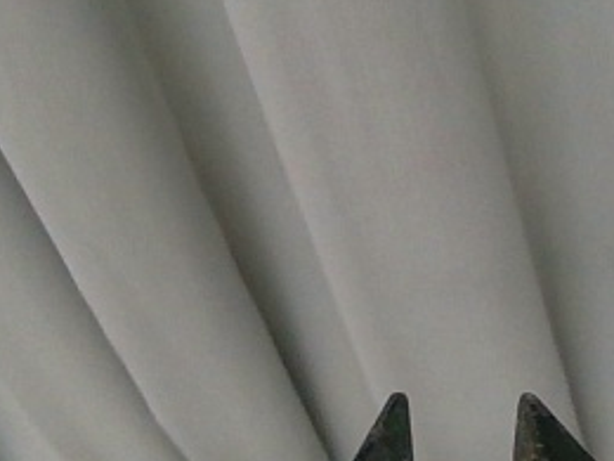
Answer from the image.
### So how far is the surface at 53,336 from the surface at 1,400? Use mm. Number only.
123

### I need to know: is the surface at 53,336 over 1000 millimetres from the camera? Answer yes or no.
No.

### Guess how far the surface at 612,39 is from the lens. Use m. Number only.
0.339

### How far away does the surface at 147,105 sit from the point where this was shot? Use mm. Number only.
417

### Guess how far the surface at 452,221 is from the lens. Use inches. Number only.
15.0

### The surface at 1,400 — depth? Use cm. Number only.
60.8

